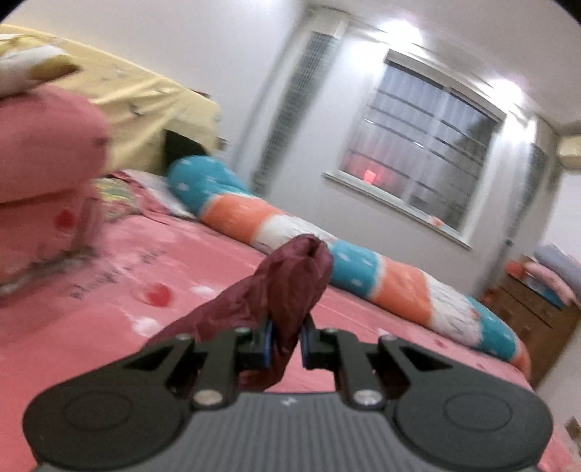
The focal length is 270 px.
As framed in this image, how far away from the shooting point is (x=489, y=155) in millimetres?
1892

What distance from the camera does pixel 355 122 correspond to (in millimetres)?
2104

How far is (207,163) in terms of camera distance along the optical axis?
105.5cm

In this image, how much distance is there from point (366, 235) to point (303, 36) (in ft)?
6.313

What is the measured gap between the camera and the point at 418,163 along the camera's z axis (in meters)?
2.187

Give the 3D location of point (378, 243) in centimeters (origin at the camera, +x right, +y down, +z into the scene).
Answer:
(74.9, -9.6, 222.3)

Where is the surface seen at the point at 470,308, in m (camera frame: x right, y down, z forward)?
(0.734, 0.219, 0.920)

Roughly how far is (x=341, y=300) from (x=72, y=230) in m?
0.749

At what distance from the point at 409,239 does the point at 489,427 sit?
2334 mm

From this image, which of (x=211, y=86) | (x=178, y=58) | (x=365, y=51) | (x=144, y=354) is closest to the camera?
(x=144, y=354)

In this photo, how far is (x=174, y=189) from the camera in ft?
3.309

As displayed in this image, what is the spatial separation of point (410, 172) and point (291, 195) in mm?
1112

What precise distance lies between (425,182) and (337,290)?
72.74 inches

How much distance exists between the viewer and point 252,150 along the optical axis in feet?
7.390

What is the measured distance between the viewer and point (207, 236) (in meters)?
0.888

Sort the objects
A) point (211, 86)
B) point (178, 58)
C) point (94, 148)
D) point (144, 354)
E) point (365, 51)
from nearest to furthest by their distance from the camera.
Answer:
point (144, 354) < point (94, 148) < point (178, 58) < point (211, 86) < point (365, 51)

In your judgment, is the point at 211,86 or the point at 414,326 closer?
the point at 414,326

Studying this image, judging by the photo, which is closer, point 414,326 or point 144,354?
point 144,354

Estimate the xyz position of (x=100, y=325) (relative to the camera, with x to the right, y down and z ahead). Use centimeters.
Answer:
(-31.4, 11.8, 35.7)

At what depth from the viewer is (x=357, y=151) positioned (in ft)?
7.519

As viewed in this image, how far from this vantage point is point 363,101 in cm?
203.5

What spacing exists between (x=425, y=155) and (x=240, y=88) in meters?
1.694

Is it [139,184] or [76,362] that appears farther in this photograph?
[139,184]
